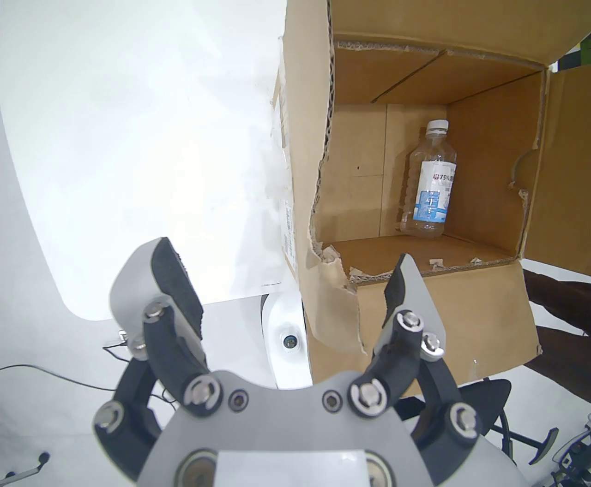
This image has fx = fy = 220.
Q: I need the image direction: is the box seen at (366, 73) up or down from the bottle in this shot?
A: up
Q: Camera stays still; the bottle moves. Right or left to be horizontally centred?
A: left
